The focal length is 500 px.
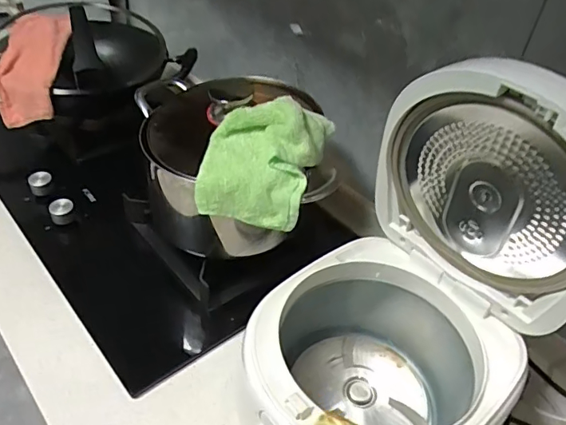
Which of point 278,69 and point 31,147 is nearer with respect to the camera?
point 278,69

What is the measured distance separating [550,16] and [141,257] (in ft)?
2.419

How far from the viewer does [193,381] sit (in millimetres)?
641

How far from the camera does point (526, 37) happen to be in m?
0.582

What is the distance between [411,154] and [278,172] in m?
0.160

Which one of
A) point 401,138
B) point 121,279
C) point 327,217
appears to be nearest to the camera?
point 401,138

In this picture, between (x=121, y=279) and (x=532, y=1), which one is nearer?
(x=532, y=1)

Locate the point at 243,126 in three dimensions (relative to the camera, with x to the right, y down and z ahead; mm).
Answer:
(-51, -109, 632)

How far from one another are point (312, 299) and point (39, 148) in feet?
2.409

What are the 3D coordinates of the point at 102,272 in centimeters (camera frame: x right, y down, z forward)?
(-34.7, 11.6, 94.8)

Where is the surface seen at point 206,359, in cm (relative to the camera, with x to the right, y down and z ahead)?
(-10.3, 19.8, 66.3)

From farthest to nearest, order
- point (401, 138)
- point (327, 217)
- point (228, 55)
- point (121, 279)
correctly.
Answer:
point (228, 55), point (121, 279), point (327, 217), point (401, 138)

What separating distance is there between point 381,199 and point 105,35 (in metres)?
0.770

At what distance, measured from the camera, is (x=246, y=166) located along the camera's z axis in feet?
2.045

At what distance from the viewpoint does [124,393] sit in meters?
0.626

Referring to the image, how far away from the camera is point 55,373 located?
0.637 m

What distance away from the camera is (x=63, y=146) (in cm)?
102.8

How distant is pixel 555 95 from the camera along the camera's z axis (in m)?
0.385

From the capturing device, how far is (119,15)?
106.2 cm

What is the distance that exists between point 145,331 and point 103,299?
108mm

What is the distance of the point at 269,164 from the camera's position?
0.614 m

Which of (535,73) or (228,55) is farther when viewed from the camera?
(228,55)

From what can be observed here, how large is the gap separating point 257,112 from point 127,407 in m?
0.405
